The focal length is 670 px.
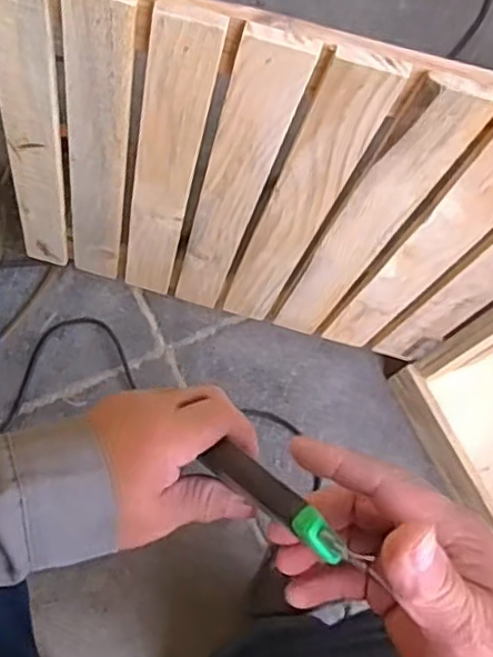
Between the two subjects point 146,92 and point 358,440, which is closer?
point 146,92

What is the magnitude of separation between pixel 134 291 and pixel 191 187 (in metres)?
0.319

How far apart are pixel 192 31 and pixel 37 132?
0.227 metres

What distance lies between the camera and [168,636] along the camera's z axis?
2.749ft

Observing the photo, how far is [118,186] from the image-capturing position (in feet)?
2.373

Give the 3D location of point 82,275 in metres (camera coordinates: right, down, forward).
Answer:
(-0.256, -0.082, 0.995)

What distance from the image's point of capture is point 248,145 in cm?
62.8

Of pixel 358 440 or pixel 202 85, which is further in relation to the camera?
pixel 358 440

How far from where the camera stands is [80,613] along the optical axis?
821 millimetres

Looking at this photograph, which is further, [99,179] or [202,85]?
[99,179]

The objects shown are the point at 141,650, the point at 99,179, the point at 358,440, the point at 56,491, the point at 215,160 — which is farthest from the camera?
the point at 358,440

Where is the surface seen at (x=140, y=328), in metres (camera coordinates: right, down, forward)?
(-0.163, 0.000, 0.976)

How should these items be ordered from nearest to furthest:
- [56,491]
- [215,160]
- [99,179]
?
[56,491], [215,160], [99,179]

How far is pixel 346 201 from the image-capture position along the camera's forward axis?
680 millimetres

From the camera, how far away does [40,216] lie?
813 mm

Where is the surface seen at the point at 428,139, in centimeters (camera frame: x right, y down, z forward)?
(14.4, -15.7, 58.5)

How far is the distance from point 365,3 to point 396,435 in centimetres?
80.3

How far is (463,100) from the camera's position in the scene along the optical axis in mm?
541

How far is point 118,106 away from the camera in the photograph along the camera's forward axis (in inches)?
24.15

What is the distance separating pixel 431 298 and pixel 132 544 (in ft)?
1.773

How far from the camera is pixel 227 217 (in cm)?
73.8

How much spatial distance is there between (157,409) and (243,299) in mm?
538

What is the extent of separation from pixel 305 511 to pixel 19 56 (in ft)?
1.579
